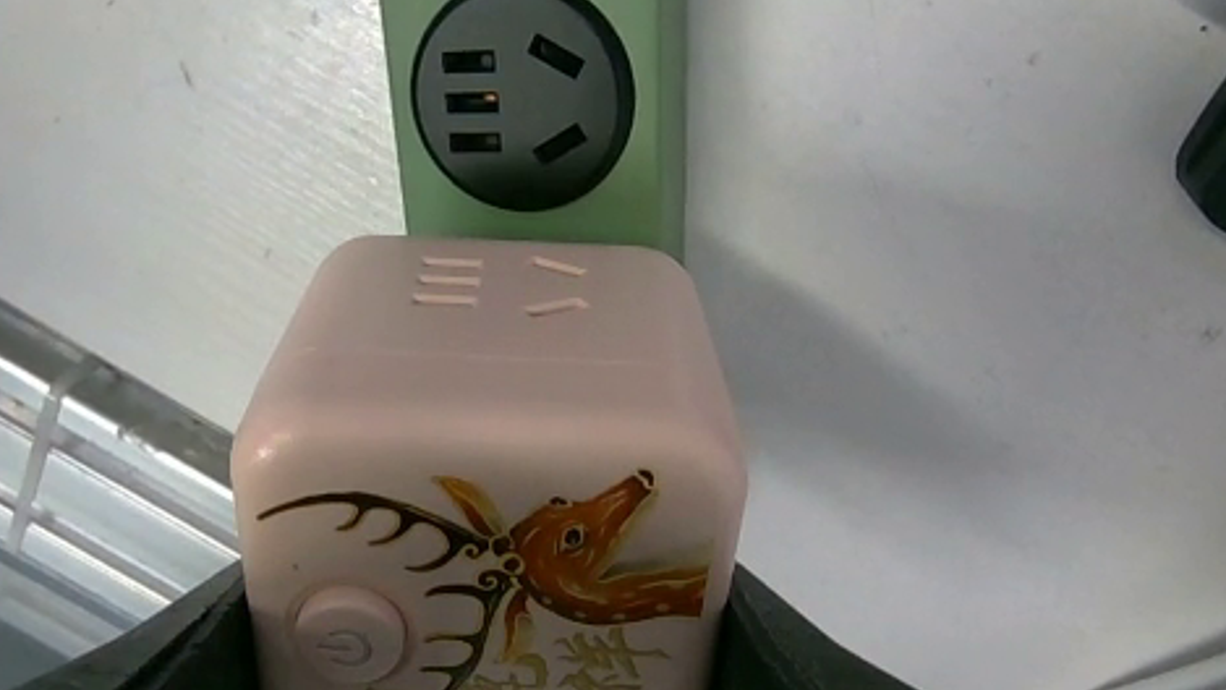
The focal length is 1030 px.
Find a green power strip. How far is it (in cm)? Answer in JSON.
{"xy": [524, 173], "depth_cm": 17.0}
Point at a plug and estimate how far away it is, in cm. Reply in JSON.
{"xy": [490, 482], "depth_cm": 10.8}
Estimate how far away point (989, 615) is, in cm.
22.5
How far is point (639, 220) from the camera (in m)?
0.172
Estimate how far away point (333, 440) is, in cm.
10.7
